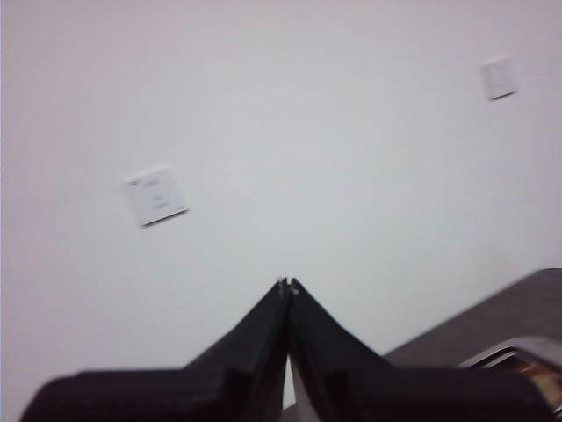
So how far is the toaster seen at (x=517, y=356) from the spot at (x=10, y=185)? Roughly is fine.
Roughly 83 centimeters.

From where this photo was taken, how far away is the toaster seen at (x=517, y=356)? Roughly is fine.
Roughly 52 centimeters.

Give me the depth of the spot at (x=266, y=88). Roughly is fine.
Roughly 81 centimeters.

